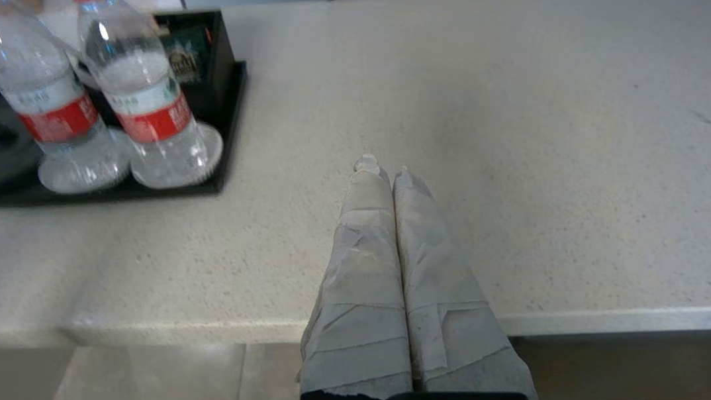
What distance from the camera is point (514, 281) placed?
36.9cm

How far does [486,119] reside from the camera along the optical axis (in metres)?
0.51

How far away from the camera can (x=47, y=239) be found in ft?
1.30

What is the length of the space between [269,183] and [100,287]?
0.18 meters

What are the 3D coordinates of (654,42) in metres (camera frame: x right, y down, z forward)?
(0.427, -0.225, 0.612)

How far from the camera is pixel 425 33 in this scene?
2.055 feet

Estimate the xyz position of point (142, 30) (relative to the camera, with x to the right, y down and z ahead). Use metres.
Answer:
(-0.185, -0.148, 0.372)

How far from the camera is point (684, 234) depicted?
395 millimetres

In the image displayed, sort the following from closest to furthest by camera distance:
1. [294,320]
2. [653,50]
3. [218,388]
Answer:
[294,320] < [653,50] < [218,388]

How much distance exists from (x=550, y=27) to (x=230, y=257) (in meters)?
0.57

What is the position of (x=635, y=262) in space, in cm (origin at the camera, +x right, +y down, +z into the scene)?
(25.0, 5.6, 37.6)

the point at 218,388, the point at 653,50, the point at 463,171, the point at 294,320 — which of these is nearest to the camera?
the point at 294,320

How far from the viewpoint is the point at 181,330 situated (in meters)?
0.35

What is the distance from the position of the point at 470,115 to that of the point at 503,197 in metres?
0.13

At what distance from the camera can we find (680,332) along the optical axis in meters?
0.39

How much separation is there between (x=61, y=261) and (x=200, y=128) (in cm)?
19.5

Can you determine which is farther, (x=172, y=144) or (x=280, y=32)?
(x=280, y=32)

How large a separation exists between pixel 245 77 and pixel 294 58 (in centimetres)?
7.4

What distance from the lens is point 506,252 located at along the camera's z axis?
388 mm

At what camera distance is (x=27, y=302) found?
353 millimetres

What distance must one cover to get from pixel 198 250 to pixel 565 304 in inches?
12.72

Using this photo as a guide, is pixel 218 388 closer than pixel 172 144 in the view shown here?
No

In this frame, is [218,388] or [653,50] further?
[218,388]
